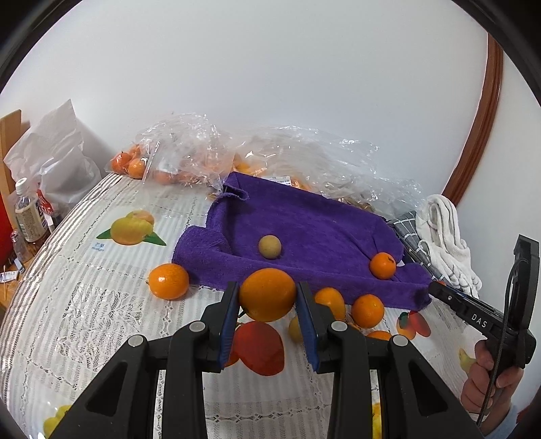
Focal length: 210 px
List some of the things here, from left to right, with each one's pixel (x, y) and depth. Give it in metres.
- clear plastic bag: [187, 150], 0.301 m
- brown round fruit: [269, 246], 0.234 m
- purple towel: [326, 242], 0.314 m
- clear plastic bag: [326, 164], 0.411 m

